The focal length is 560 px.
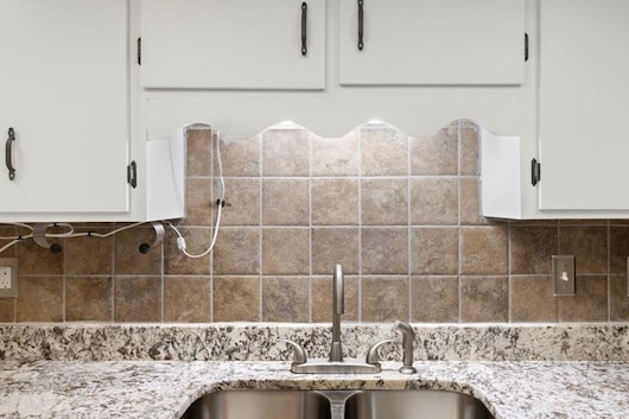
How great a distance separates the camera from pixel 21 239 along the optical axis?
1760 mm

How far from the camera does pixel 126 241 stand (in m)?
1.79

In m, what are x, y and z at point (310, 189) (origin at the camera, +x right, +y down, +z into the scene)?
(-0.01, -0.06, 1.78)

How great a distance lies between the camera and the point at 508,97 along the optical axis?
145cm

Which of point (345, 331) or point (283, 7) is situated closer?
point (283, 7)

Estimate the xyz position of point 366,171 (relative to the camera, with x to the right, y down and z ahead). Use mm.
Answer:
(165, -121, 1776)

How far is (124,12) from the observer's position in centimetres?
148

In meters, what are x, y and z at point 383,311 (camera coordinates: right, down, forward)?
(0.22, 0.32, 1.76)

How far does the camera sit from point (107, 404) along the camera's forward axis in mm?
1371

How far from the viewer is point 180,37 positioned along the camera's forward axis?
1464 mm

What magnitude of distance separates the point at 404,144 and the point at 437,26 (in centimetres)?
42

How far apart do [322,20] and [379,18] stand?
0.49 ft

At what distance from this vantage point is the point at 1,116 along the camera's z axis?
148cm

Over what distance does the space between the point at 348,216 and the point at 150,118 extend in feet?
2.20

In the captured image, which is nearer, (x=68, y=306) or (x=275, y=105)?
(x=275, y=105)

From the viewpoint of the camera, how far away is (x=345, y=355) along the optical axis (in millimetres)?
1727

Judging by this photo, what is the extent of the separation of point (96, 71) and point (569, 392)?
1494 millimetres

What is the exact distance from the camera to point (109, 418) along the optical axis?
1277 mm

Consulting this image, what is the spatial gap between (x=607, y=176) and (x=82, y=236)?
1559 mm

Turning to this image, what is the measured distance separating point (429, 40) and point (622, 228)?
0.90 m

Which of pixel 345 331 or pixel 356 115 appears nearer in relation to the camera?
pixel 356 115
